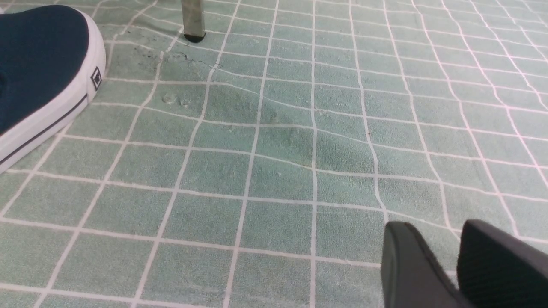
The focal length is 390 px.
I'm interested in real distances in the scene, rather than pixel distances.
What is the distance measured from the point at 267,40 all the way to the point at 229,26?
0.155 feet

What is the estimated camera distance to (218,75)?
0.356 metres

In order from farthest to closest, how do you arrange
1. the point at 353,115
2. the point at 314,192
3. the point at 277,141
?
1. the point at 353,115
2. the point at 277,141
3. the point at 314,192

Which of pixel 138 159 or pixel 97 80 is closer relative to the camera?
pixel 138 159

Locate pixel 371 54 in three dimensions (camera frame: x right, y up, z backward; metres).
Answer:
(0.098, 0.117, -0.425)

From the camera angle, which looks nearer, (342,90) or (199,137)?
(199,137)

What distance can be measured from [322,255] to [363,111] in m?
0.158

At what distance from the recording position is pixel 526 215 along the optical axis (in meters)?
0.285

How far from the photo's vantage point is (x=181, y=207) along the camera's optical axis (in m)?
0.251

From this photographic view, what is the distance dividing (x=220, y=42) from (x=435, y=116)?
22.4 cm

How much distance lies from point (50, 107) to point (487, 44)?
1.555 feet

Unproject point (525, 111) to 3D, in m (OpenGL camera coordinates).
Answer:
(0.238, 0.048, -0.382)

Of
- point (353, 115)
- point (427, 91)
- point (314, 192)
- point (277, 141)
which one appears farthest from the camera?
point (427, 91)

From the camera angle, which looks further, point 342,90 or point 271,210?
point 342,90

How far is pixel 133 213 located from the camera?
24.3 centimetres

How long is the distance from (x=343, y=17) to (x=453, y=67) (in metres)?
0.145

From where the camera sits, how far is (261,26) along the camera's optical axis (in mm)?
438

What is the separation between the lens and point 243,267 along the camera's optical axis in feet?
0.742

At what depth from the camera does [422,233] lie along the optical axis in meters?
0.259

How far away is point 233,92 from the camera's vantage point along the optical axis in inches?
13.43

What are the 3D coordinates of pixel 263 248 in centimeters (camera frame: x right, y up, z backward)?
(-1.1, -5.3, -23.6)

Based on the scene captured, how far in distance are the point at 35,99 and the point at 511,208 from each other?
0.348m

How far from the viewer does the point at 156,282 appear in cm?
21.3
